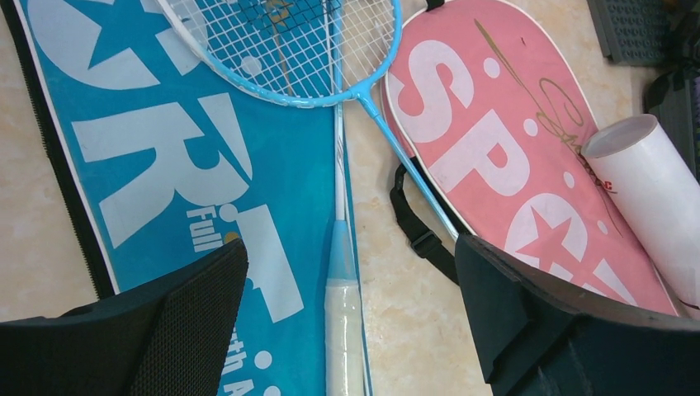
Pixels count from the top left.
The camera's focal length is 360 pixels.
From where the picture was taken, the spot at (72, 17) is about 23.7 cm away.
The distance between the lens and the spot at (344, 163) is 30.1 cm.
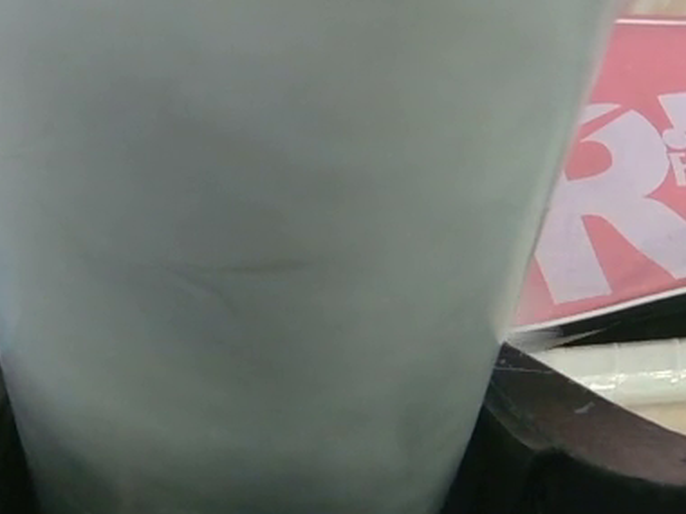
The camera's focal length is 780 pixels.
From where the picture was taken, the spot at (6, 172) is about 5.9 cm away.
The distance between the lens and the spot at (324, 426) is 7.4 cm.
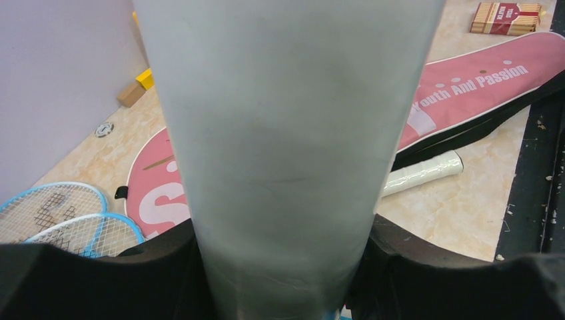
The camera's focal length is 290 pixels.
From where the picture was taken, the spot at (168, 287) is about 7.0 cm away.
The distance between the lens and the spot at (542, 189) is 33.8 cm.
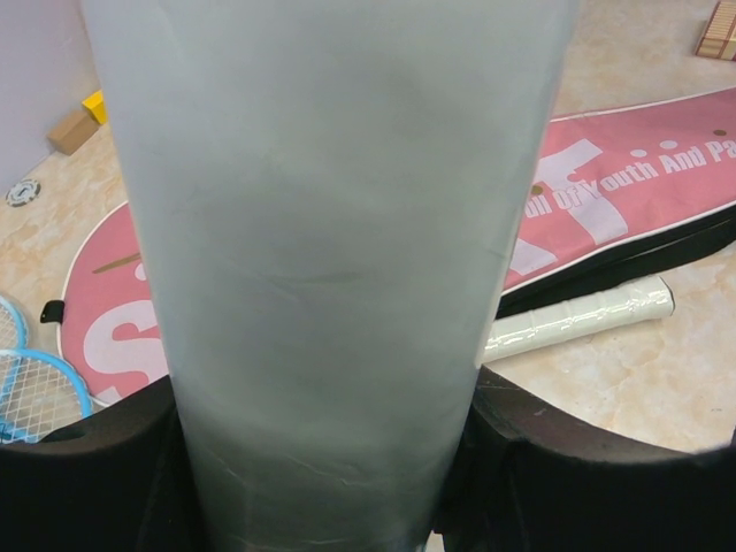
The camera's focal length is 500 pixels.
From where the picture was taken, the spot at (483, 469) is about 8.4 cm away.
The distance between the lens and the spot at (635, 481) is 4.9 cm.
